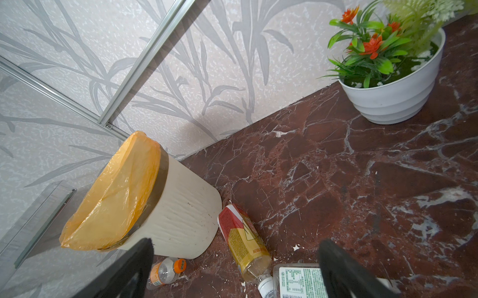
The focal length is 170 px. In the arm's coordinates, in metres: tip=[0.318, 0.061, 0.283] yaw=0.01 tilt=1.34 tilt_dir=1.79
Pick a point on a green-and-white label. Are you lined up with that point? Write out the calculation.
Green-and-white label: at (301, 281)
Where the gripper would land, going straight down: (354, 297)
Offset right in the picture ≈ -0.058 m
Offset up in the picture ≈ 0.020 m
Picture right, in the arm's axes = (cos(yaw), sin(yaw)) = (cos(0.01), sin(0.01)) = (1.000, 0.010)
Picture up, in the arm's axes = (-sin(yaw), cos(yaw)) = (-0.010, 1.000)
Move = offset right × picture right + offset up × picture up = -0.058 × (1.000, 0.010) + 0.020 × (-0.010, 1.000) = (-0.058, 0.019) m
Goal = tip + move = (0.318, 0.061) + (-0.058, 0.019) = (0.260, 0.080) m
Length of the move = √((-0.058)² + 0.019²) = 0.061 m
Lined up (within 0.02 m)? 0.061 ≥ 0.02, so no
